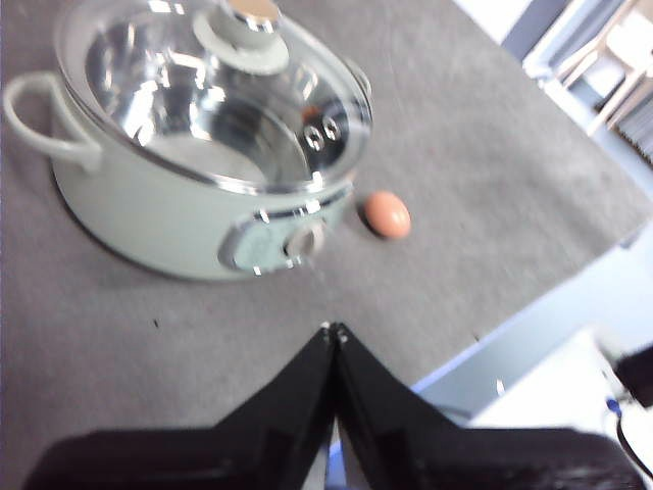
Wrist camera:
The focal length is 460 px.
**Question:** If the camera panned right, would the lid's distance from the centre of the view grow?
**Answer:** yes

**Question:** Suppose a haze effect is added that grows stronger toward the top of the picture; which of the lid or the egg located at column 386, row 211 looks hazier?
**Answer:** the lid

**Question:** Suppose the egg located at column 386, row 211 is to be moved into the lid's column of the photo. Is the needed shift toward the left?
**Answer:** yes

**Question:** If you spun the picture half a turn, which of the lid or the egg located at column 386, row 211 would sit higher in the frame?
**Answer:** the egg

